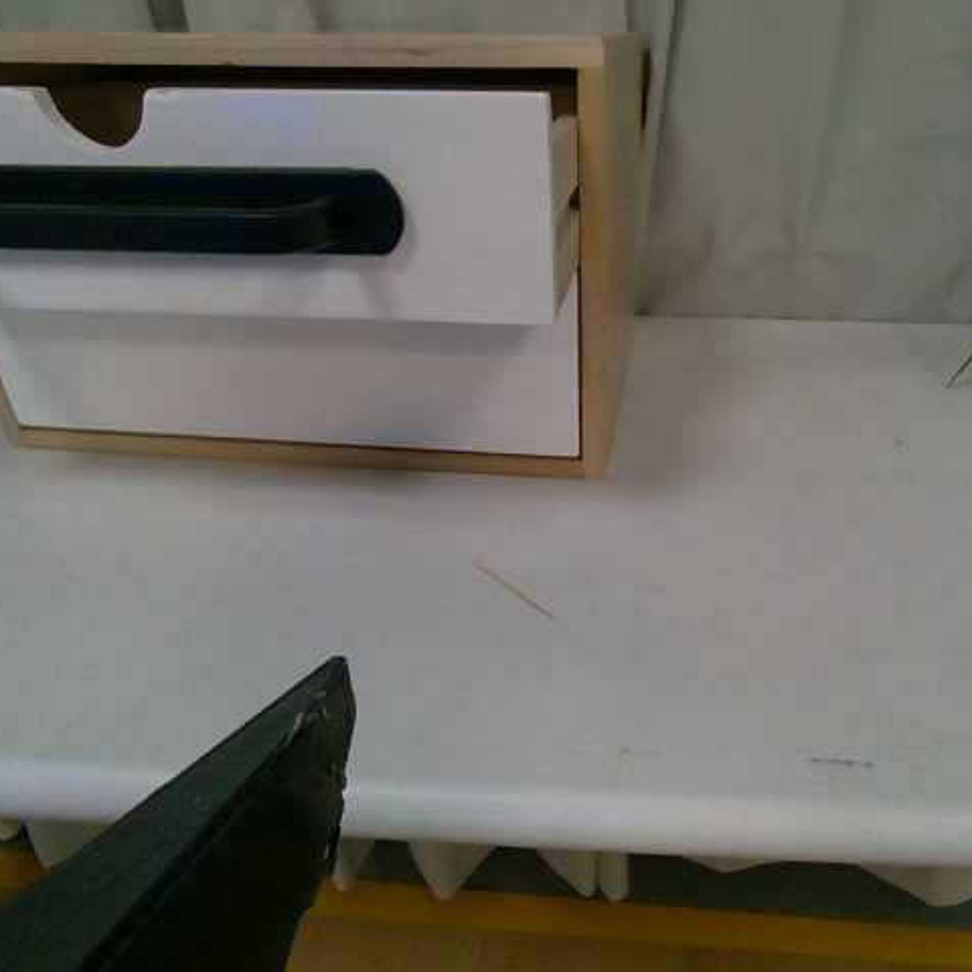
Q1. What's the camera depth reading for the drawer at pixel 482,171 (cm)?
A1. Roughly 27.1 cm.

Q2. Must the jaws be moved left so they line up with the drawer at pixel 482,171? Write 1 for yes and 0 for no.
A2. 1

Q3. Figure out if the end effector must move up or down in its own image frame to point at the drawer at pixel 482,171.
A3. Up.

